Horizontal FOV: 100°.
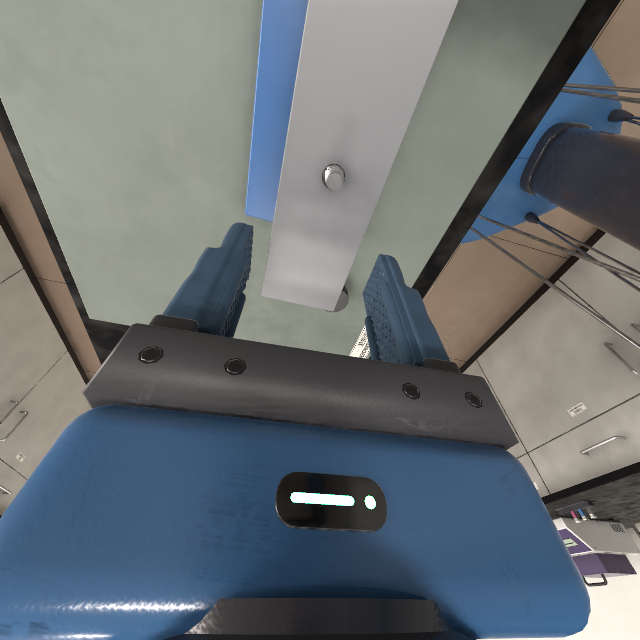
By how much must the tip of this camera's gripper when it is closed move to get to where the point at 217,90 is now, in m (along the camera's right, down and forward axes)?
(-0.085, -0.167, 0.084)

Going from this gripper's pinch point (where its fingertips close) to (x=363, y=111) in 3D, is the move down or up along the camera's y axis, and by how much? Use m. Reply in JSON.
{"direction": "up", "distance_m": 0.048}

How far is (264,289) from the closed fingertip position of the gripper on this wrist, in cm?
3.4

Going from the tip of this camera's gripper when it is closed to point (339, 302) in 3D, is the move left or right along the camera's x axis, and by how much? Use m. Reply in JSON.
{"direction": "right", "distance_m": 0.030}

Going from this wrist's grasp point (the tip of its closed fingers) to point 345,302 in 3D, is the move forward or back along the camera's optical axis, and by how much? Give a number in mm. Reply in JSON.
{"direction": "forward", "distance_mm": 210}

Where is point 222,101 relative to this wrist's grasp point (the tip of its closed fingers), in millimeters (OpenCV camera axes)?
(-83, -162, 89)

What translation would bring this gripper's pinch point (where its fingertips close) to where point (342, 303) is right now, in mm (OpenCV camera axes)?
(34, 10, 211)

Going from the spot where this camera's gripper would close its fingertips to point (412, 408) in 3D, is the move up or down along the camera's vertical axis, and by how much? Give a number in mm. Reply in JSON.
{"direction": "down", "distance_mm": 53}

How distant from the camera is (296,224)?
5.27 inches

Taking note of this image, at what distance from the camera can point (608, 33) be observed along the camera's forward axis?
80.0 cm

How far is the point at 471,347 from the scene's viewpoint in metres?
1.724

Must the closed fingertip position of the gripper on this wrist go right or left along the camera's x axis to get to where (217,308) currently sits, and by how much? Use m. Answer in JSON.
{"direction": "left", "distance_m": 0.030}

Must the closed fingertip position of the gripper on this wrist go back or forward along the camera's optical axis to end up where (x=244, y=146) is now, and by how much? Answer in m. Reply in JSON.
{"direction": "forward", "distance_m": 0.112}

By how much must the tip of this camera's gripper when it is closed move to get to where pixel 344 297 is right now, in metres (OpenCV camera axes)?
(0.036, 0.002, 0.204)

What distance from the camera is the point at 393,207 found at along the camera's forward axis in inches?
11.82

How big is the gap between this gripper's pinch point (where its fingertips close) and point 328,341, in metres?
0.304

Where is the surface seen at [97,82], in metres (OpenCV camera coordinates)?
(-0.191, -0.203, 0.231)

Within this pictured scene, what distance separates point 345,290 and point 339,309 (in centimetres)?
2.9
